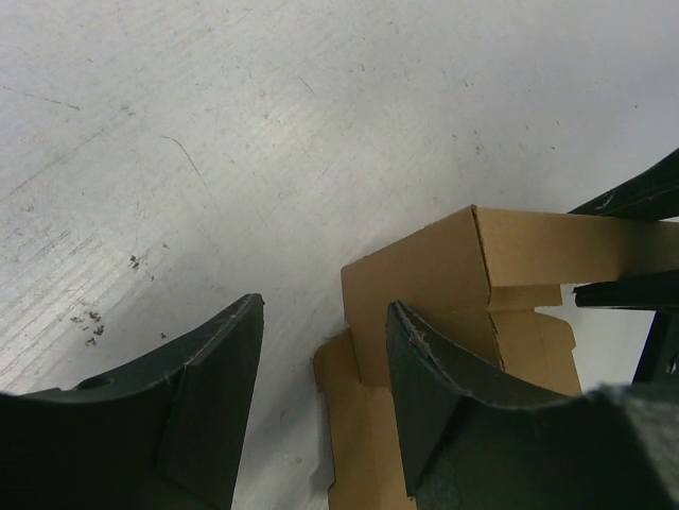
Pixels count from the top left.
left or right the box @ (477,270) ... right
